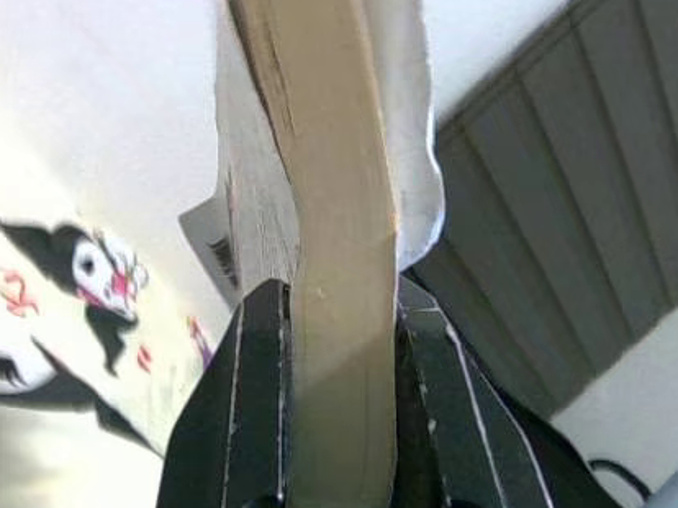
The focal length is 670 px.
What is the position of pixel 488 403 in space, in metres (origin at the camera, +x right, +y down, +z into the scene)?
(0.016, 0.016, 0.077)

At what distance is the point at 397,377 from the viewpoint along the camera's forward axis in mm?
84

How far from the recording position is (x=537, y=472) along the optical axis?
7.3 cm

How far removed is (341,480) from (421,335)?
21 millimetres

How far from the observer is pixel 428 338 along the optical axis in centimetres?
8.2

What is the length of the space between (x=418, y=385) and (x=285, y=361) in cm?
1.6

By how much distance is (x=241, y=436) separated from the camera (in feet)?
0.233

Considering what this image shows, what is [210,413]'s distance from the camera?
0.237ft

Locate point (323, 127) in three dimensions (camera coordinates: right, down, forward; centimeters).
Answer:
(-0.2, -1.5, 7.6)

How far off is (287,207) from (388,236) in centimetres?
1.3

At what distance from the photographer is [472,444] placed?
0.073 m

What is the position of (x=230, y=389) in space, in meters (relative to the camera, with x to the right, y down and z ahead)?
(-0.012, 0.015, 0.074)

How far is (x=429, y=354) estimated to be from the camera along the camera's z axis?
0.080 meters

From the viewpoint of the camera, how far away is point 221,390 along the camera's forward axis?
0.074 metres

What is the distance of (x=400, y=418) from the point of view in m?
0.081
